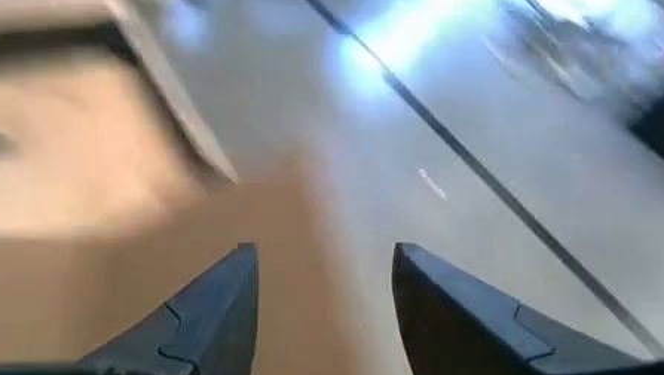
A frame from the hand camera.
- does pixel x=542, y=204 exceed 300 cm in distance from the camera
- no
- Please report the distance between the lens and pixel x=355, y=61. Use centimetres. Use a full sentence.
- From the lens, pixel x=355, y=61 is about 226.6 cm away.
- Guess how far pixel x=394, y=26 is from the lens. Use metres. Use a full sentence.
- The camera sees pixel x=394, y=26 at a depth of 2.601 m.
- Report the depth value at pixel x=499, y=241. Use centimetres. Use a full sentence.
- The estimated depth of pixel x=499, y=241 from the camera is 179.9 cm.
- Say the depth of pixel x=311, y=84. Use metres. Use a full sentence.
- The z-distance from the camera to pixel x=311, y=84 is 2.054 m.
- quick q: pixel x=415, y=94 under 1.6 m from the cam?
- no
